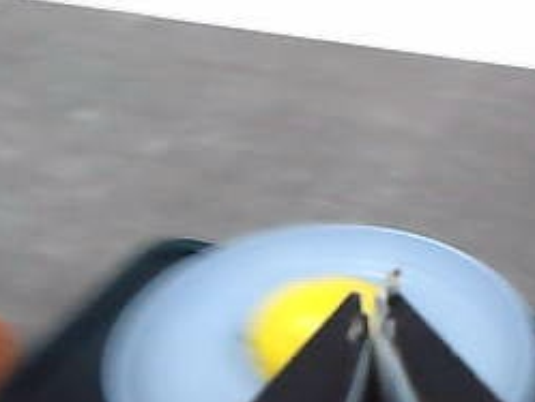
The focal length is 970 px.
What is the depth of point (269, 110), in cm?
74.5
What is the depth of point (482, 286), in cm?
50.5
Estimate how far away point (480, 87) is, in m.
0.781
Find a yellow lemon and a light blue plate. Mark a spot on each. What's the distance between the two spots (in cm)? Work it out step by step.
Yellow lemon: pixel (293, 314), depth: about 44.0 cm
Light blue plate: pixel (177, 375), depth: about 46.9 cm
Offset across the image: about 6.8 cm
Depth offset = 46.9 - 44.0 = 2.9 cm
Straight-line distance = sqrt(offset across the image^2 + depth offset^2) = sqrt(6.8^2 + 2.9^2) = 7.4 cm
